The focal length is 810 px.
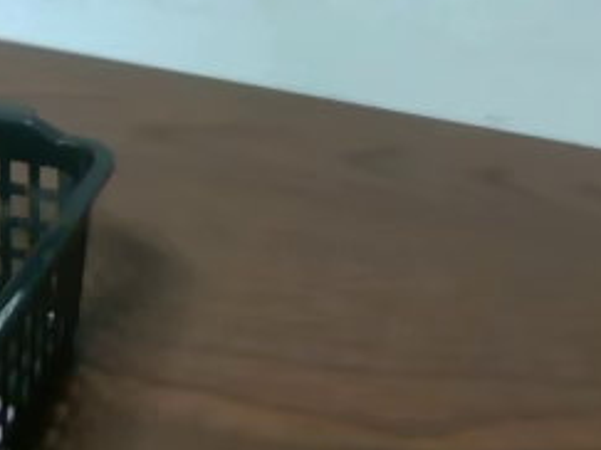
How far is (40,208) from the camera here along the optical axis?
34.0cm

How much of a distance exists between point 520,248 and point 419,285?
8.3cm

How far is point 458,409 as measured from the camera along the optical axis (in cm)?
34.5

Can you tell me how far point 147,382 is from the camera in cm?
33.9

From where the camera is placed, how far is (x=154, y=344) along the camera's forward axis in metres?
0.359

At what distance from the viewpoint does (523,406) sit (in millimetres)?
351

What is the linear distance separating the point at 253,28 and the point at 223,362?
302 millimetres

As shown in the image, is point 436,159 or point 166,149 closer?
point 166,149

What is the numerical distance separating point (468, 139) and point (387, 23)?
103 millimetres

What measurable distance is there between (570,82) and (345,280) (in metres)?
0.271

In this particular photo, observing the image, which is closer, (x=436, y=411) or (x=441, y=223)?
(x=436, y=411)

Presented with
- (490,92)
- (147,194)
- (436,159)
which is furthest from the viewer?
(490,92)

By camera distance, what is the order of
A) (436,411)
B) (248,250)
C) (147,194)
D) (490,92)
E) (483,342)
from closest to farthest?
(436,411) → (483,342) → (248,250) → (147,194) → (490,92)

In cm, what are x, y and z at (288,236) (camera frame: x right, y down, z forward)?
(-0.5, 0.6, 44.6)

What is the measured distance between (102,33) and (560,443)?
436 mm

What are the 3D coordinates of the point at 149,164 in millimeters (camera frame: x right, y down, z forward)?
(-88, -36, 492)

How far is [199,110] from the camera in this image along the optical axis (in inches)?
22.25

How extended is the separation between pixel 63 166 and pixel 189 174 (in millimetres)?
164

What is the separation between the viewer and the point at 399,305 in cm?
40.4

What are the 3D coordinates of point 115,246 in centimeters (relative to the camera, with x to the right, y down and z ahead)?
(-9.2, 1.1, 41.9)

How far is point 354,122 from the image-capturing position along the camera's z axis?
0.583m

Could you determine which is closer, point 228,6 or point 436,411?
point 436,411

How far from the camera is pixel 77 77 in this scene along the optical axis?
58.2 centimetres
